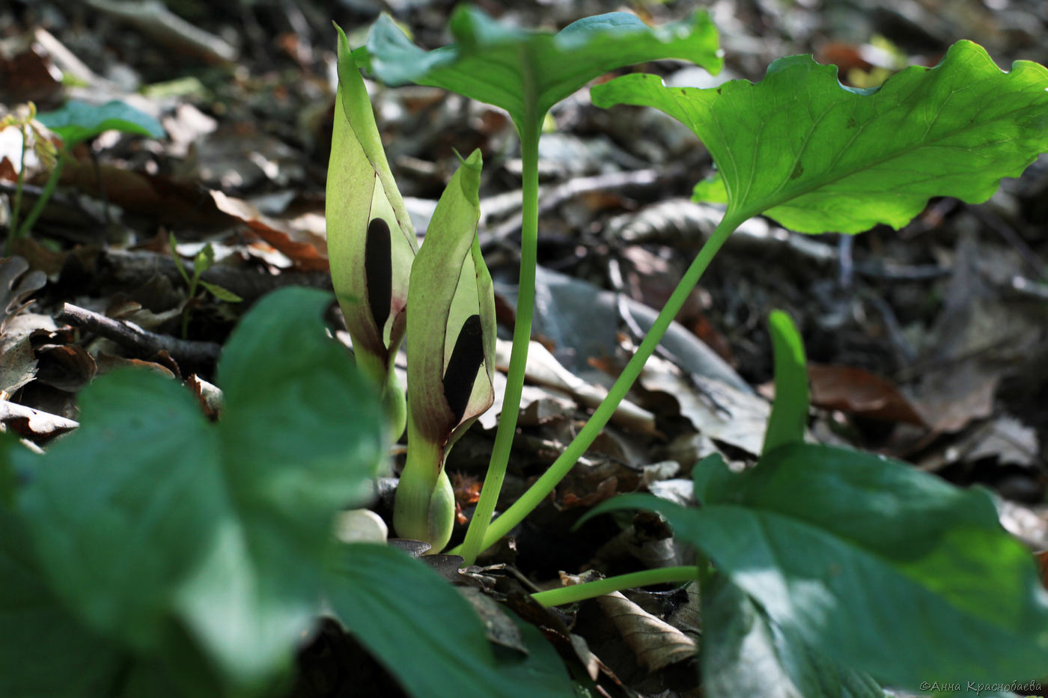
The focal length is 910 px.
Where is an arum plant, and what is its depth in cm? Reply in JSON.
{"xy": [369, 237], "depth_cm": 34.0}
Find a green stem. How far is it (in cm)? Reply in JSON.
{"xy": [519, 343], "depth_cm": 31.7}
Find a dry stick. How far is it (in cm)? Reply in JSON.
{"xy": [141, 337], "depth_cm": 38.3}
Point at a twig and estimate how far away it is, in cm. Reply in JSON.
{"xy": [216, 274], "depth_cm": 45.9}
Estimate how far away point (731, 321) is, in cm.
68.6
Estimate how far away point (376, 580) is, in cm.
23.7
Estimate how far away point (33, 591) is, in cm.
23.1
